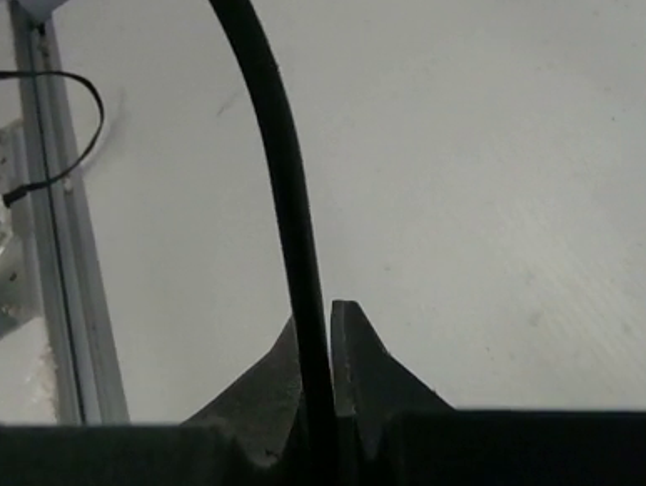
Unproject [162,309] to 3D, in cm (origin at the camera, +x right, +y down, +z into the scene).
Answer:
(-9.3, 3.8, 38.4)

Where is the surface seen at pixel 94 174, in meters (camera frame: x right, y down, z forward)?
(-0.164, -0.049, 0.470)

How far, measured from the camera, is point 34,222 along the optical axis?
0.455m

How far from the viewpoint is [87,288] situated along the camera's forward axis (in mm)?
418

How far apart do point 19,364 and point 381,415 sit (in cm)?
37.4

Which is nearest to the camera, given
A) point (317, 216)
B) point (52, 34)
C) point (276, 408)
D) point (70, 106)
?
point (276, 408)

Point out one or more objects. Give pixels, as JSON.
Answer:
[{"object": "cable", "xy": [266, 75]}]

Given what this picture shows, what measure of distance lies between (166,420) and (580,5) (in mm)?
321

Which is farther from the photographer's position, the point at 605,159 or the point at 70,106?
the point at 70,106

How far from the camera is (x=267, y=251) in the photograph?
0.372 metres

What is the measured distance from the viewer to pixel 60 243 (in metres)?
0.450

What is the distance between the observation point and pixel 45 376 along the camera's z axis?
0.389 m

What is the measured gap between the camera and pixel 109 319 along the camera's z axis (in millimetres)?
398

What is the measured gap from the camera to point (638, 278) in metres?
0.281

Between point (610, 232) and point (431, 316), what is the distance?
9.0cm

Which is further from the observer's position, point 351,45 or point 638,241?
point 351,45

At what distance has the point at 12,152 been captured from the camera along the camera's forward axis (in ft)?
1.645
